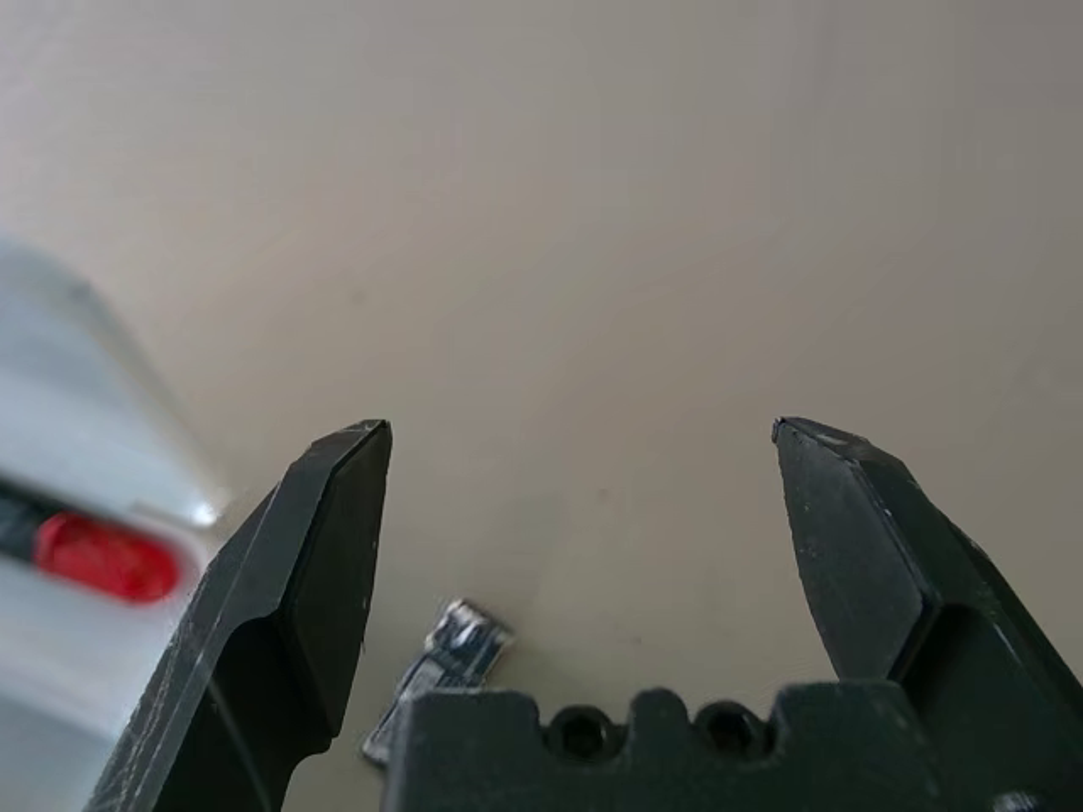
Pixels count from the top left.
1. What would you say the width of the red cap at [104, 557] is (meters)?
0.016 meters
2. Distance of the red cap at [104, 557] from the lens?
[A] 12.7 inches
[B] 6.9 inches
B
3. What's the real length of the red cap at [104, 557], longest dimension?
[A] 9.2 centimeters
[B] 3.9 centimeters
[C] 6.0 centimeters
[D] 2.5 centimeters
B
